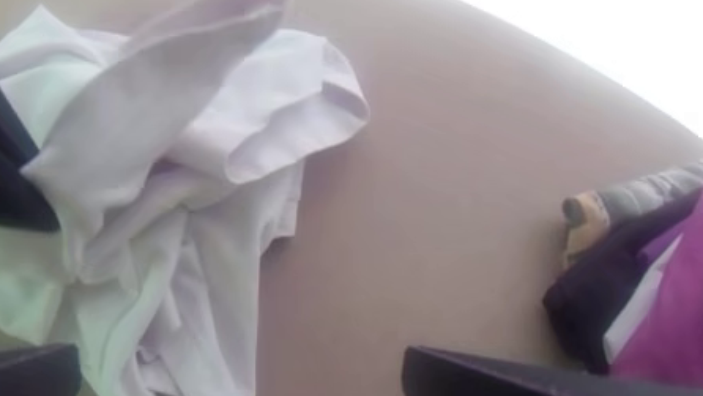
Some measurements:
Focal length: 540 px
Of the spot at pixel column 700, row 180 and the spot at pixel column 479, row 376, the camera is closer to the spot at pixel column 479, row 376.
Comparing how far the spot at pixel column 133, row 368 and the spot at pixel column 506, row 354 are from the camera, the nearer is the spot at pixel column 133, row 368.
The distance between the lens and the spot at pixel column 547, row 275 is 35.4 centimeters.
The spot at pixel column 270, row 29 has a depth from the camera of 20.0 centimeters.
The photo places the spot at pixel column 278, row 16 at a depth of 19.5 centimeters.
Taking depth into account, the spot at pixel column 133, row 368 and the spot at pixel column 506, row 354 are 22.6 centimeters apart.
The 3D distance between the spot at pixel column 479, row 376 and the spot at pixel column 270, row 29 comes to 15.9 centimeters.
